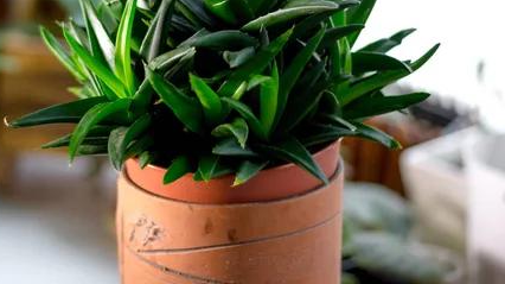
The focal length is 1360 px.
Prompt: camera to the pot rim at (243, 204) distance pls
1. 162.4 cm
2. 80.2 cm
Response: 2. 80.2 cm

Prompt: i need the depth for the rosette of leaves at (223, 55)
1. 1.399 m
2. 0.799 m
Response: 2. 0.799 m

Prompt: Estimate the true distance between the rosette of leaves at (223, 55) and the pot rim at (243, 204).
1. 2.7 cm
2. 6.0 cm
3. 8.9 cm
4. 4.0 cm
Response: 3. 8.9 cm

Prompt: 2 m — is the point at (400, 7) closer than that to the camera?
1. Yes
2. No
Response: 1. Yes

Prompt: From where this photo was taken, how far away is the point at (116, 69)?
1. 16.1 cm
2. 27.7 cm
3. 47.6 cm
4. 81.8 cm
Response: 4. 81.8 cm

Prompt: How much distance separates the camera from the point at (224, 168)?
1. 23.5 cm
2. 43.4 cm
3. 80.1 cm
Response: 3. 80.1 cm

